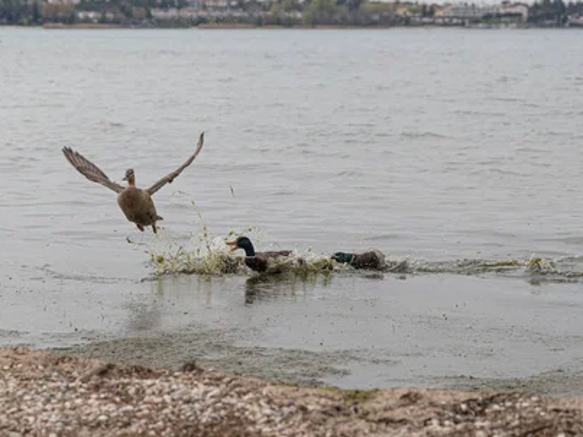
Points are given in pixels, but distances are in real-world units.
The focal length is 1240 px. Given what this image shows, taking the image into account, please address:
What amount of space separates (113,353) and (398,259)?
21.0ft

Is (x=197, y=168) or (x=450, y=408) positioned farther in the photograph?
(x=197, y=168)

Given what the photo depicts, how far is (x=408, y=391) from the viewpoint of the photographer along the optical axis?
379 inches

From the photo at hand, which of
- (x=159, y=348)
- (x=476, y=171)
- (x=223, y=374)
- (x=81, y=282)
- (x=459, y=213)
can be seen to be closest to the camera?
(x=223, y=374)

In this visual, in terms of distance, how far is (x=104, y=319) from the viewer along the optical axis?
14.1 m

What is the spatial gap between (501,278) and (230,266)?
3693 mm

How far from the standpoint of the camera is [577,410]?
905cm

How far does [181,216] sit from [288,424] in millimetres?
13712

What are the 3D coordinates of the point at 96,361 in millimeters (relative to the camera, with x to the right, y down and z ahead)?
(-1675, 1222, 10602)

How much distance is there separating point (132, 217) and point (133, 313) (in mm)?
1604

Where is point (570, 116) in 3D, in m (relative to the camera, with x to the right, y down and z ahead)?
(10.58, -3.86, 46.87)

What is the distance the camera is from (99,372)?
33.4 ft

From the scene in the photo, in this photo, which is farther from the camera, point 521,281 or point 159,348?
point 521,281

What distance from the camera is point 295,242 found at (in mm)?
19399

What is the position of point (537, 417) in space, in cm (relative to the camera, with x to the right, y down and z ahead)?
(175, 142, 886)

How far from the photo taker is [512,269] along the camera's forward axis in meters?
17.3

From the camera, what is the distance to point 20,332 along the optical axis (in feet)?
43.6

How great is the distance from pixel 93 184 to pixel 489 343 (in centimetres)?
1450

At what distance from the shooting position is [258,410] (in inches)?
358

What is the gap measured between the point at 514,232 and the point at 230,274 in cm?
584

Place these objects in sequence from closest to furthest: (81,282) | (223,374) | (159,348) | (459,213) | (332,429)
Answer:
1. (332,429)
2. (223,374)
3. (159,348)
4. (81,282)
5. (459,213)

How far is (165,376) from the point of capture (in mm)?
10234
